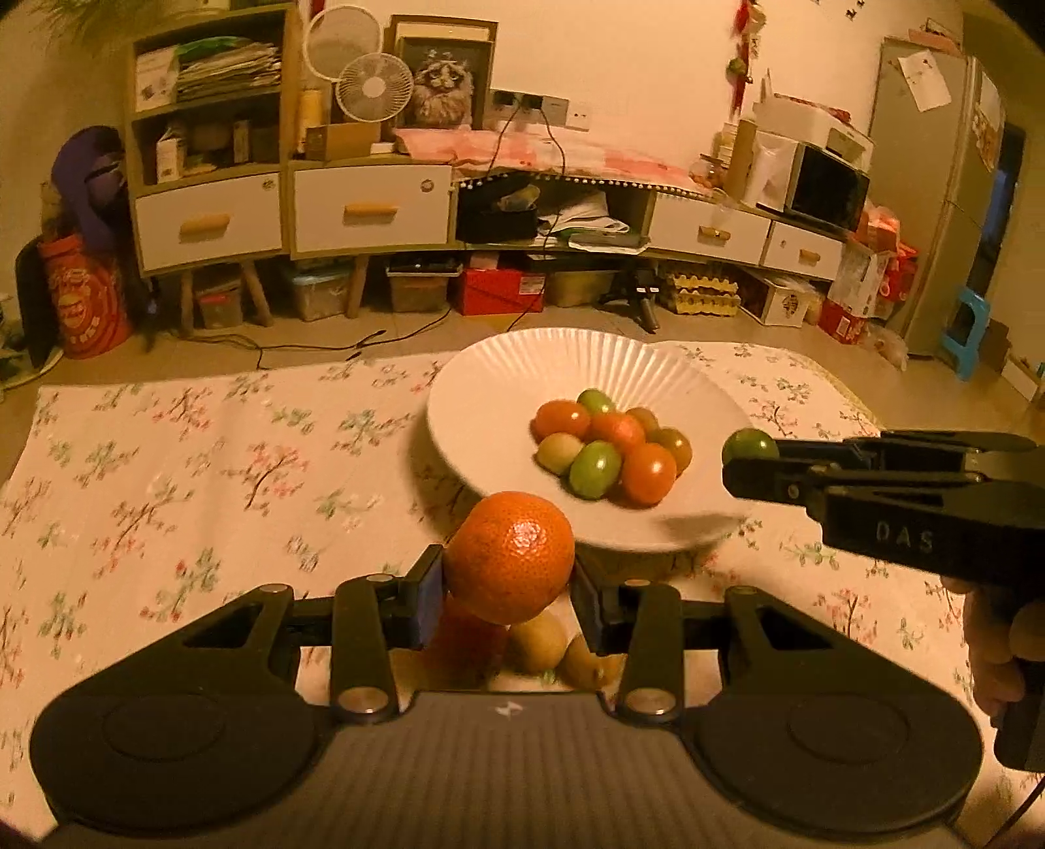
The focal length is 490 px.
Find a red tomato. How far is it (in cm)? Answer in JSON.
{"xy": [647, 475], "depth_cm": 25.5}
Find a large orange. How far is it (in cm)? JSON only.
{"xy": [509, 558], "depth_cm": 13.1}
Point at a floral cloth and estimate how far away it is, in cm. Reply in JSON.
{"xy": [150, 502], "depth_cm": 23.5}
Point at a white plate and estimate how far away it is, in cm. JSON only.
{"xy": [488, 393], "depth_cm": 31.6}
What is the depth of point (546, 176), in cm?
104.4
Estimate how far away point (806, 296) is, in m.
1.485
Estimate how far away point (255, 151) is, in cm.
88.9
